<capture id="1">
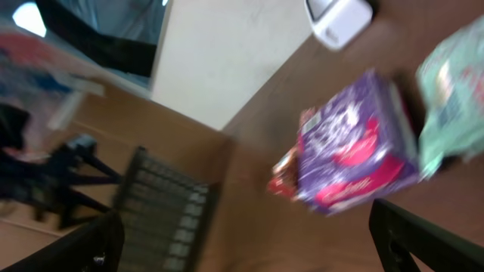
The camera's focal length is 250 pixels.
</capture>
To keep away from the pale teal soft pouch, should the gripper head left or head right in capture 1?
left

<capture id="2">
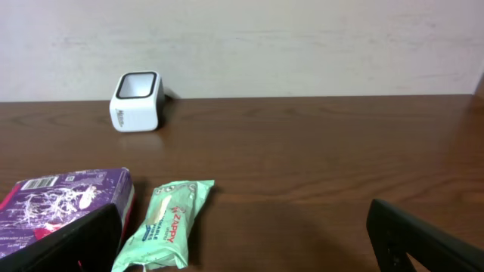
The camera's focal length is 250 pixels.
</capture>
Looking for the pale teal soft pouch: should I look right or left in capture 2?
left

